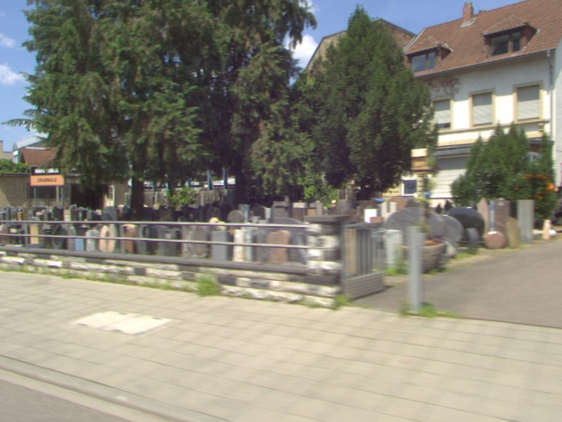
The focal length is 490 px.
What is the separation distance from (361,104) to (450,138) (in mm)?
10377

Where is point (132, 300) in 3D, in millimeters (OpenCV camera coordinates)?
(-2190, 1259, 7230)

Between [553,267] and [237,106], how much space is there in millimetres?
11481

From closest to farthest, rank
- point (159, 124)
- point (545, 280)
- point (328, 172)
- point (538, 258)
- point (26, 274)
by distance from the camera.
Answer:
point (545, 280) → point (26, 274) → point (538, 258) → point (159, 124) → point (328, 172)

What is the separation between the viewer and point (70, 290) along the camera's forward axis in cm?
794

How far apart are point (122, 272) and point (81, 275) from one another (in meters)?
1.11

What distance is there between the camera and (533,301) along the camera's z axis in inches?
249

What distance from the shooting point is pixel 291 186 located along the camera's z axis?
18670mm

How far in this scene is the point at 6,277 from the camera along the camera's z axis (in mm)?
9248

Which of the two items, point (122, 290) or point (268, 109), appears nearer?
point (122, 290)

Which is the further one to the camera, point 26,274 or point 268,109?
point 268,109

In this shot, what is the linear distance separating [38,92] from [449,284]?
1265 centimetres

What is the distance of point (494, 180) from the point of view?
1567 centimetres

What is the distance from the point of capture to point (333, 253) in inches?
245

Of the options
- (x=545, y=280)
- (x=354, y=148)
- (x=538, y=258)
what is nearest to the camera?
(x=545, y=280)

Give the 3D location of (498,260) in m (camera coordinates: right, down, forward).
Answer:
(4.58, 1.00, 10.21)

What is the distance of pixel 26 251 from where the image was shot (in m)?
10.1

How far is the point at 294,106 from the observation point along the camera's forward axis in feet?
61.7

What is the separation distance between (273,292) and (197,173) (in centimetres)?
842

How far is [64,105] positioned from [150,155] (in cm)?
263

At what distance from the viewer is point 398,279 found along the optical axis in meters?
8.13

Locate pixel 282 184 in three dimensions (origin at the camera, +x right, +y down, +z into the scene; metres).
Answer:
(0.08, -0.91, 17.14)

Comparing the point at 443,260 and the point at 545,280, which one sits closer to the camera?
the point at 545,280
